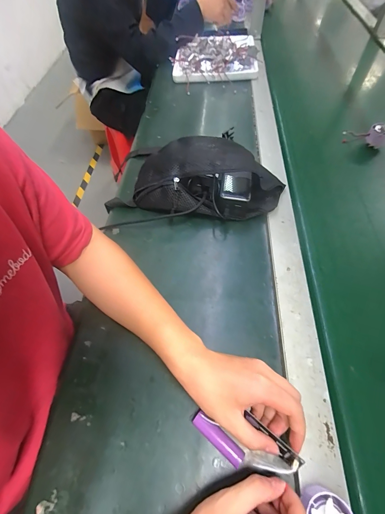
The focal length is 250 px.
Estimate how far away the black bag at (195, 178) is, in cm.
47.6
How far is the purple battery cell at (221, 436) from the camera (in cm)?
29.3
